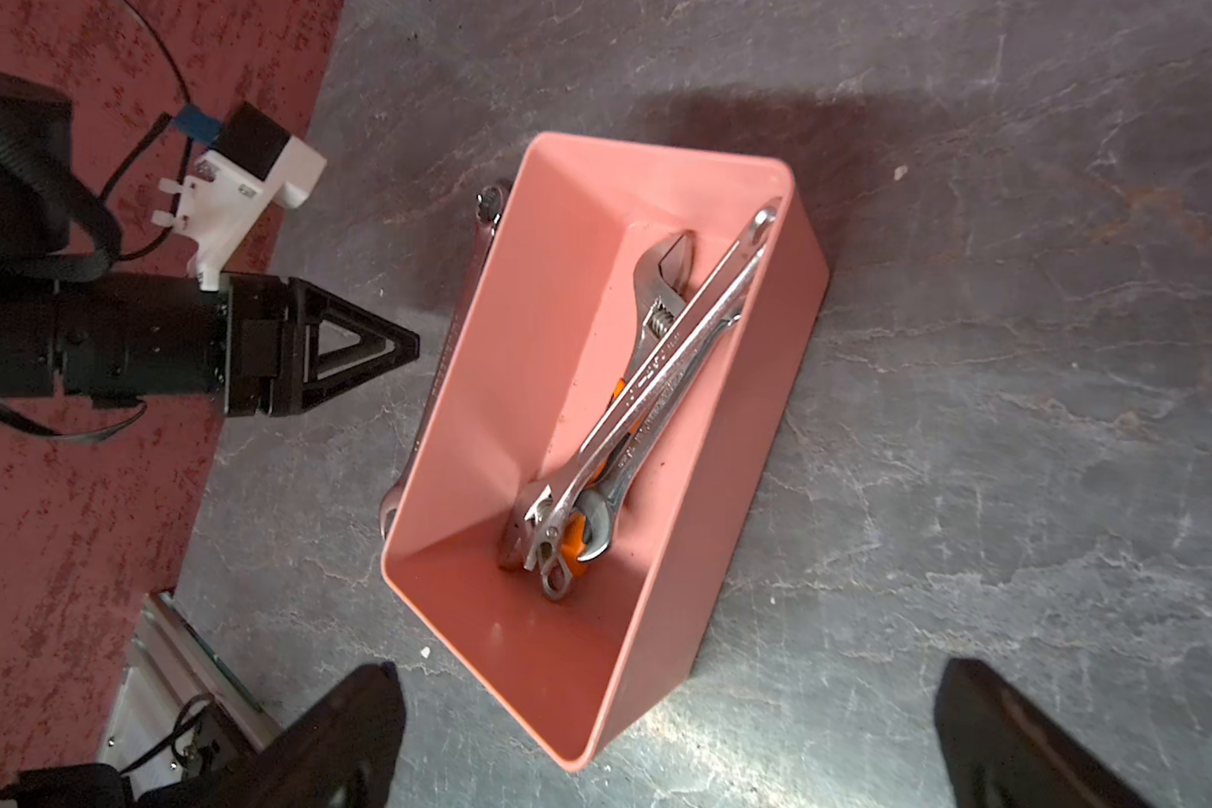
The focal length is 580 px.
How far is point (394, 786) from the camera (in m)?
0.386
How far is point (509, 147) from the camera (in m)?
0.460
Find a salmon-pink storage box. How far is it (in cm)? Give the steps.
Position in the image: (581, 660)
Opposite edges: (444, 383), (753, 494)
Apparent size = √((753 - 444)² + (494 - 383)²) = 328 px
Actual size ≈ 17.1 cm
Distance = focal length · actual size / apparent size = 580 · 17.1 / 328 = 30.2 cm
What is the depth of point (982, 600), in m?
0.231
